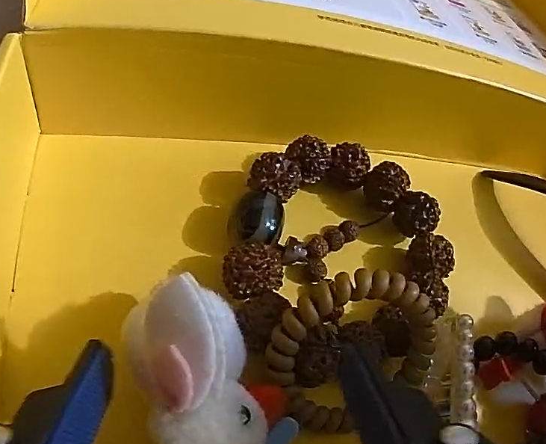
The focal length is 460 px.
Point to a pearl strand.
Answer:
(463, 356)

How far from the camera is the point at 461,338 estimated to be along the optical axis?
14.4 centimetres

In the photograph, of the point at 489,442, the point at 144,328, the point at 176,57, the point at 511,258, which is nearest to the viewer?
the point at 489,442

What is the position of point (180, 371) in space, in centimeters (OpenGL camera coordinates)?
(-2.0, -3.2, -9.5)

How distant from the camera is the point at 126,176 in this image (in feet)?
0.566

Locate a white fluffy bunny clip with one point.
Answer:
(202,401)

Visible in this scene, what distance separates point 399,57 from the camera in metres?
0.170

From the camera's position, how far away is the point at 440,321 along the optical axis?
0.551 ft

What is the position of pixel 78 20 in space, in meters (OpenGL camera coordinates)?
(-0.064, 0.069, -0.135)

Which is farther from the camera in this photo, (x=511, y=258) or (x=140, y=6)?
(x=511, y=258)

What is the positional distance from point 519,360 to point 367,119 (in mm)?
119

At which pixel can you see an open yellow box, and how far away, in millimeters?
[82, 208], 161 millimeters

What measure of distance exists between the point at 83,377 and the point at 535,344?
16.1cm

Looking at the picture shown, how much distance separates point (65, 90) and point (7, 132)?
0.115ft

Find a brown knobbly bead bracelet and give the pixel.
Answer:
(366, 176)

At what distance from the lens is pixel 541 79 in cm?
20.9

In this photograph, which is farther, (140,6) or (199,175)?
(199,175)

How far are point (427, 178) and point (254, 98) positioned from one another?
0.308 ft

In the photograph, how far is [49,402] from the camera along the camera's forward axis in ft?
0.275

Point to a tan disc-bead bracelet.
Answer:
(291, 335)

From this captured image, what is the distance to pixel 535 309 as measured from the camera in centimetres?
17.0

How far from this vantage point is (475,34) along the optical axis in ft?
0.701
